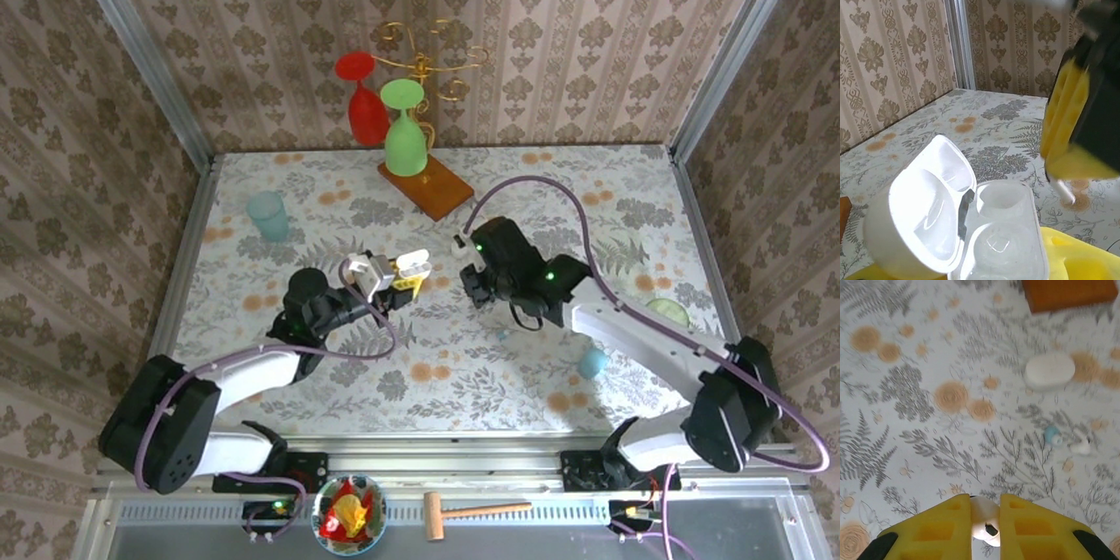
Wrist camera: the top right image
Operator: Can you tell how far the white rounded plastic charging case seen at (996, 258) is from the camera, in centimeters? Round it. Spell it out.
Robot: Six centimetres.
Operator: point (859, 266) further than 10 centimetres from cam
Robot: Yes.
Operator: I want to know how far point (877, 169) is from the white rounded plastic charging case seen at (996, 258). Answer in centimeters. Round it. Spell it out.
Robot: Forty-nine centimetres.
Operator: I'd like the distance from the camera to point (932, 33). Answer in centimeters. Round it. Spell it out.
Robot: Seventy-seven centimetres.
Operator: From where this photo was taken, how far away is point (1034, 254), in centimeters? Round it. Spell it out.
Robot: Seven centimetres.
